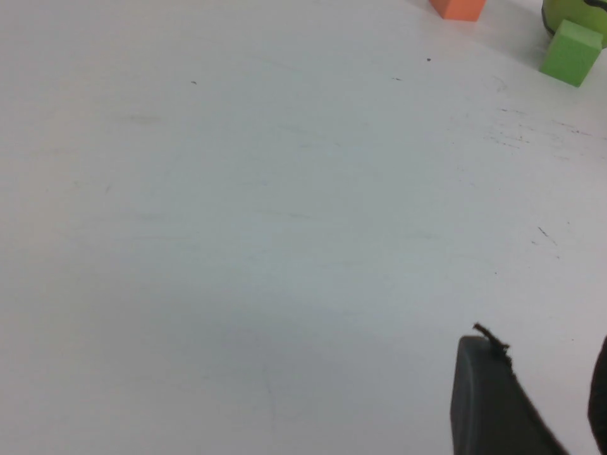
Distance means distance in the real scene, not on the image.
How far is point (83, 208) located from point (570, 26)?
394 mm

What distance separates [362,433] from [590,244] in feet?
0.631

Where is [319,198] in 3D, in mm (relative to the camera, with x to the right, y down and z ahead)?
(9, -15, 306)

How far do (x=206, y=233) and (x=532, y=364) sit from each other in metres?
0.163

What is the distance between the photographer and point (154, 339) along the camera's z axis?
0.229m

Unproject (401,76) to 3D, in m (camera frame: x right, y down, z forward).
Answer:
(0.071, -0.110, 0.415)

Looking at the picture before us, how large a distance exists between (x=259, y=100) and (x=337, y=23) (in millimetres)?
137

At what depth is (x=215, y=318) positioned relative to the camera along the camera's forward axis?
240 millimetres

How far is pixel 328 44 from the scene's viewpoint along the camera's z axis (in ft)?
1.402

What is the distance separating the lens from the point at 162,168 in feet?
0.979

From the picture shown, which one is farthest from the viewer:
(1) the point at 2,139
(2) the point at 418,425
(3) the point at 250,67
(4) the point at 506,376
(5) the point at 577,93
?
(5) the point at 577,93

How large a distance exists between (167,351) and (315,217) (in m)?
0.107

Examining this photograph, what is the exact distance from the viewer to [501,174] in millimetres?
356

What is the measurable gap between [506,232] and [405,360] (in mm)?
115

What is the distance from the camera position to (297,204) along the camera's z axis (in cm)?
29.9

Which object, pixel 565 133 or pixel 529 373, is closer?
pixel 529 373

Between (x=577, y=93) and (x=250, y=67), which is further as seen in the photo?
(x=577, y=93)

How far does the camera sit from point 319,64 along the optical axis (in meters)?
0.404

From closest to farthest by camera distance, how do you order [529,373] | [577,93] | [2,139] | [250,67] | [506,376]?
[506,376]
[529,373]
[2,139]
[250,67]
[577,93]

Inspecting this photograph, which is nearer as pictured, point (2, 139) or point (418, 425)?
point (418, 425)

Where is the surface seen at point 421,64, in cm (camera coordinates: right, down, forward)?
(9.0, -12.5, 43.5)

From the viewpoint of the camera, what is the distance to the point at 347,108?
373 mm

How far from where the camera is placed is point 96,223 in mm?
265
